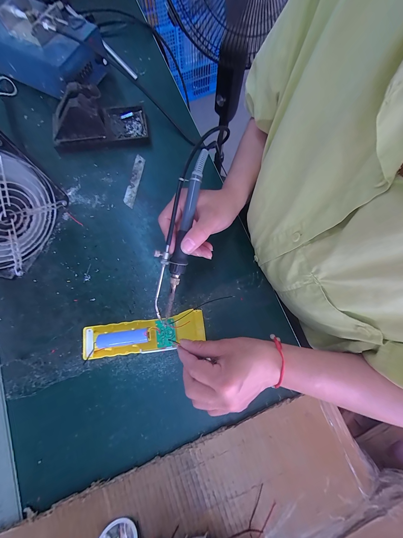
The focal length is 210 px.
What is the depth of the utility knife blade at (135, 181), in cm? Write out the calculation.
Opposite edges: (141, 156), (127, 206)
Real size parallel to the image plane ≈ 8.8 cm
Size in the image = √((141 − 127)² + (206 − 156)²) = 52 px
Depth = focal length × real size / size in the image = 210 × 8.8 / 52 = 35.5 cm
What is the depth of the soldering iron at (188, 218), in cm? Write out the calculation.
Opposite edges: (218, 125), (156, 315)
Real size parallel to the image plane ≈ 24.0 cm
Size in the image = √((218 − 156)² + (315 − 125)²) = 200 px
Depth = focal length × real size / size in the image = 210 × 24.0 / 200 = 25.2 cm
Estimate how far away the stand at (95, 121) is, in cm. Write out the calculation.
Opposite edges: (52, 122), (147, 122)
Real size parallel to the image plane ≈ 15.8 cm
Size in the image = 147 − 52 = 95 px
Depth = focal length × real size / size in the image = 210 × 15.8 / 95 = 34.9 cm
